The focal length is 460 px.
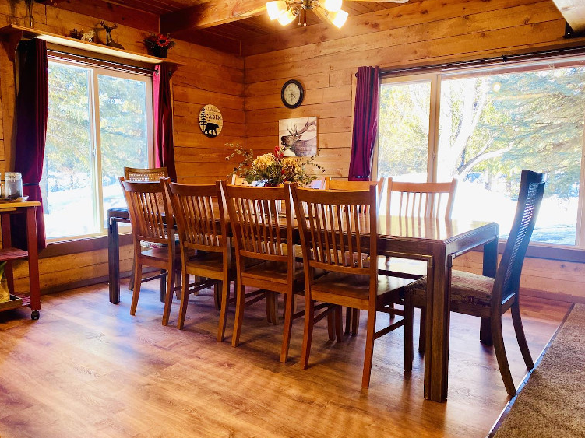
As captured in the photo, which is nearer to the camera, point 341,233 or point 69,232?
point 341,233

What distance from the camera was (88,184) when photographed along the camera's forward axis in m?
4.28

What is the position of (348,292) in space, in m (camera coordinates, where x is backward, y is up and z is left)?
(-2.32, -0.37, -0.28)

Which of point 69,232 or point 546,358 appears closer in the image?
point 546,358

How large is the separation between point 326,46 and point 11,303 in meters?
3.80

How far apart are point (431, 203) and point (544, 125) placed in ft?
4.69

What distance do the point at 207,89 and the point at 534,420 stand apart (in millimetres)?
4501

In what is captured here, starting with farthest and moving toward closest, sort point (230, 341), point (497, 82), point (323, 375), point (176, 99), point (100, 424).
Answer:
point (176, 99), point (497, 82), point (230, 341), point (323, 375), point (100, 424)

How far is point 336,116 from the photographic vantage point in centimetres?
486

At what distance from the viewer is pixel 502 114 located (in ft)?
13.2

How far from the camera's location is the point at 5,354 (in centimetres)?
260

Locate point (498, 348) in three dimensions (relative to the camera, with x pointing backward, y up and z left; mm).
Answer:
(-2169, -609, -968)

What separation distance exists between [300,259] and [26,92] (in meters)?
2.64

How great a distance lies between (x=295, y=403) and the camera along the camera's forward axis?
210 centimetres

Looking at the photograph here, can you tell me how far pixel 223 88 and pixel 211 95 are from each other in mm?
208

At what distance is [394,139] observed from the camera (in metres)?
4.61

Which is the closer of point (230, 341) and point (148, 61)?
point (230, 341)

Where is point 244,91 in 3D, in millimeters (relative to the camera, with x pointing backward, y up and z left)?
(-5682, 1595, 594)

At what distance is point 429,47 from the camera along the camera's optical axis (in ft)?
13.9

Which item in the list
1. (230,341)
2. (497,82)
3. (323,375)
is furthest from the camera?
(497,82)

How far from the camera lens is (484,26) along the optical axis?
3941 millimetres

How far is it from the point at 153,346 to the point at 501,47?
11.8 ft

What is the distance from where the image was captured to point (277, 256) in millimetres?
2516
